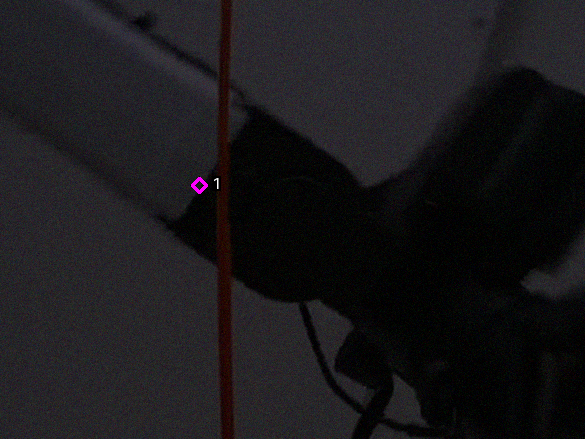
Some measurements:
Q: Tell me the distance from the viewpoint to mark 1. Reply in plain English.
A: 242 millimetres, roughly.
